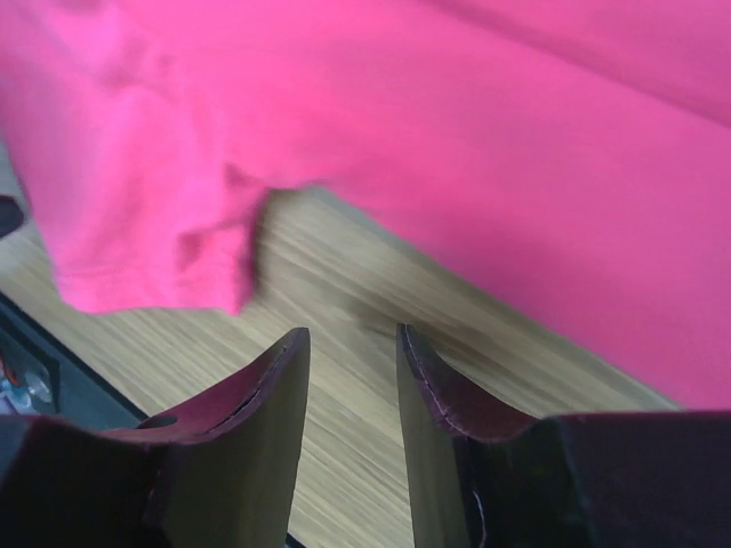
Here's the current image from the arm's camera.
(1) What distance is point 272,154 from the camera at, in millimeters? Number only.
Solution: 132
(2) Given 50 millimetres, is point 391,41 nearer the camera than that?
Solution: no
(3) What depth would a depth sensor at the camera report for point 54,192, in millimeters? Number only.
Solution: 201
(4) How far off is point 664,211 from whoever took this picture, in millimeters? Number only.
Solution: 91
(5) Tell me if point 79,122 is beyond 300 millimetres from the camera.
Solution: no
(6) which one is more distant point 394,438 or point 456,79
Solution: point 394,438
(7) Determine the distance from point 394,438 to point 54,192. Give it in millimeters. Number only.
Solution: 185
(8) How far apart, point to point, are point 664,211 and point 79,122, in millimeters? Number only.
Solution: 201
